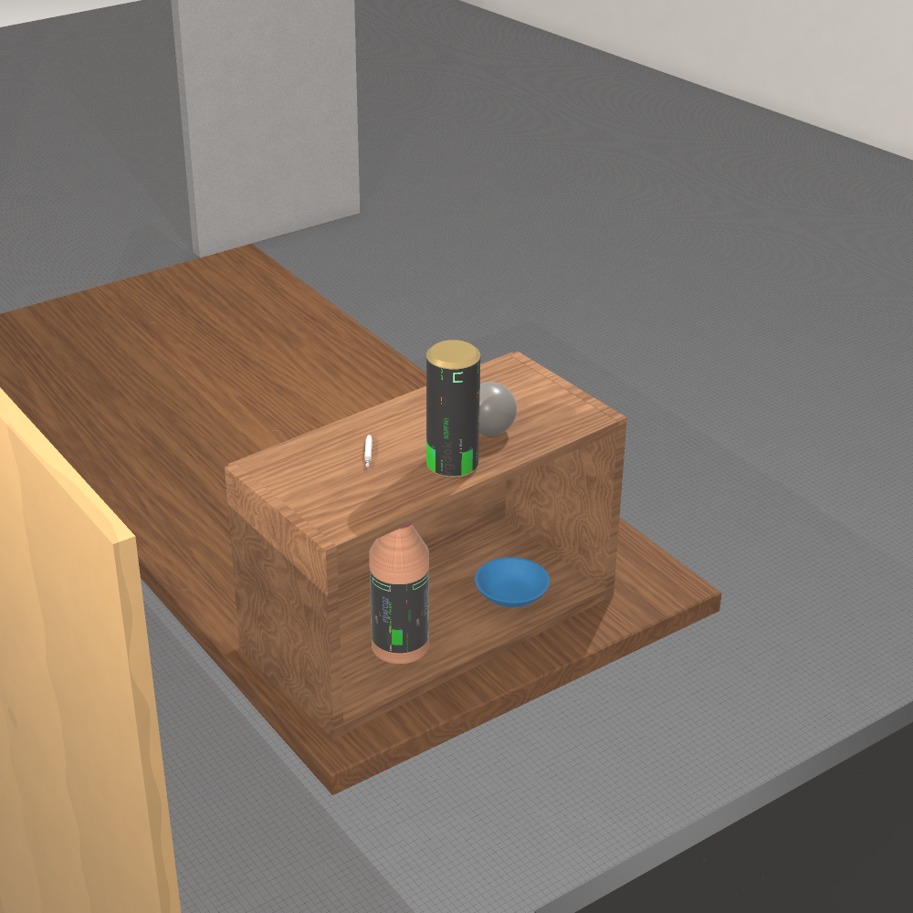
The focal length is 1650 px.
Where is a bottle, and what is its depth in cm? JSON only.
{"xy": [399, 596], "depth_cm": 172.4}
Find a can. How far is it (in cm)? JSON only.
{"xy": [453, 408], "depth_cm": 161.6}
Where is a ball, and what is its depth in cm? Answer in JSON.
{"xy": [496, 409], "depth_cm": 169.6}
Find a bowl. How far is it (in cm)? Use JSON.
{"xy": [512, 582], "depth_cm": 188.9}
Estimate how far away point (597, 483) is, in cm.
182.6
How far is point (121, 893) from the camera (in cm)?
168.7
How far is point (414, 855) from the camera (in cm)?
264.4
